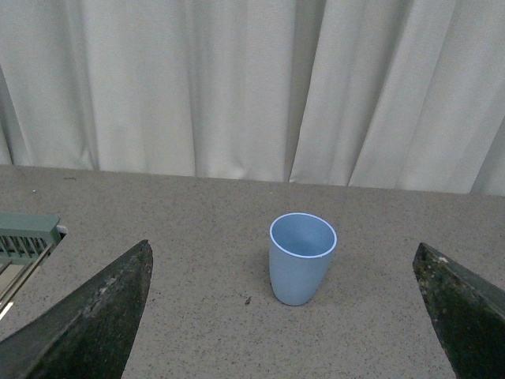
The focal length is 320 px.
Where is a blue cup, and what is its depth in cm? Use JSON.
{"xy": [300, 257], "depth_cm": 34.3}
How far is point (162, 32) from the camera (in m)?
0.531
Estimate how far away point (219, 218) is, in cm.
56.1
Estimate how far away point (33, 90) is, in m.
0.595
